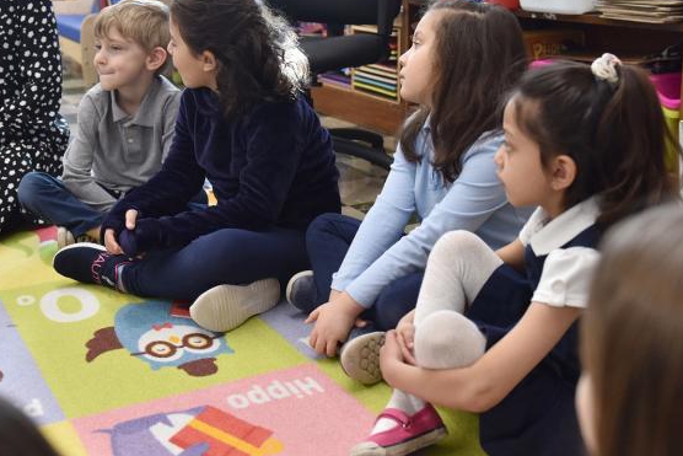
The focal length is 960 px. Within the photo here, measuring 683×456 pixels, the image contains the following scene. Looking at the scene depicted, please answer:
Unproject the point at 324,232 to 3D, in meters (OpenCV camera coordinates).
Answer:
(-0.03, 0.01, 1.74)

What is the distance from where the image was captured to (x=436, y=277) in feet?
4.42

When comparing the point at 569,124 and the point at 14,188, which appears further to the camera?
the point at 14,188

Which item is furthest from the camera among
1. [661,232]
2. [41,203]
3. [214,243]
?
[41,203]

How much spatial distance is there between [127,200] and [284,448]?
775mm

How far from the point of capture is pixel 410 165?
66.4 inches

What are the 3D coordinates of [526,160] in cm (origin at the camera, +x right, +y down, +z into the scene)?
(23, -9, 123)

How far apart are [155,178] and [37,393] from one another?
0.58 m

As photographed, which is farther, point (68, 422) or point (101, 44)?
point (101, 44)

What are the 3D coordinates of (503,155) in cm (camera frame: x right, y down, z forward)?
(21, -9, 126)

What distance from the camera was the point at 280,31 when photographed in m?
1.82

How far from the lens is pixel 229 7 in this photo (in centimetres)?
173

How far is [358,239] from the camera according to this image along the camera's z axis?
164cm

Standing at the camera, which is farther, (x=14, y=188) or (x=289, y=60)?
(x=14, y=188)

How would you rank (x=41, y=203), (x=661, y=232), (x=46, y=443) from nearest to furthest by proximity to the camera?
1. (x=46, y=443)
2. (x=661, y=232)
3. (x=41, y=203)

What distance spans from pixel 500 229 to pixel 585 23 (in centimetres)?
133

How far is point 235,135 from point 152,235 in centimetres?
24

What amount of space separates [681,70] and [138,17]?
122cm

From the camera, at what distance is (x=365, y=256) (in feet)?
5.32

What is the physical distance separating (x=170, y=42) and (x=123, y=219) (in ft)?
1.38

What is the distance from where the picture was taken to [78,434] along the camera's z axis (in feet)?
4.47

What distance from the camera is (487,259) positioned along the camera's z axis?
1.37m

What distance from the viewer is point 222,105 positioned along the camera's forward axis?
178cm
